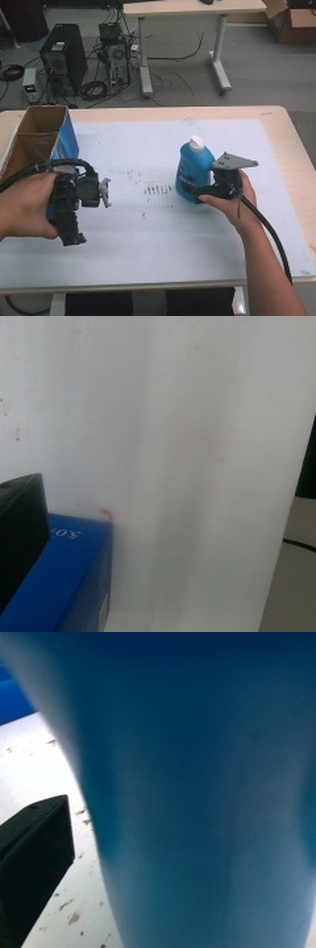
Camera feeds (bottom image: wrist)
[request] Tell me the distance from the viewpoint to the point at (61, 782).
(a) 16 cm
(b) 24 cm
[reply] (b) 24 cm
[request] i need the depth for the point at (7, 840)
(a) 31 cm
(b) 12 cm
(c) 7 cm
(d) 19 cm
[reply] (c) 7 cm
[request] hey which is further back, the point at (61, 869) or the point at (8, 854)
(a) the point at (61, 869)
(b) the point at (8, 854)
[reply] (a) the point at (61, 869)
[request] Could you estimate how far the point at (21, 730) is from the camera?
(a) 32 cm
(b) 48 cm
[reply] (a) 32 cm
[request] Which of the point at (52, 851) and the point at (32, 774) is at the greater distance from the camera?
(a) the point at (32, 774)
(b) the point at (52, 851)
[reply] (a) the point at (32, 774)
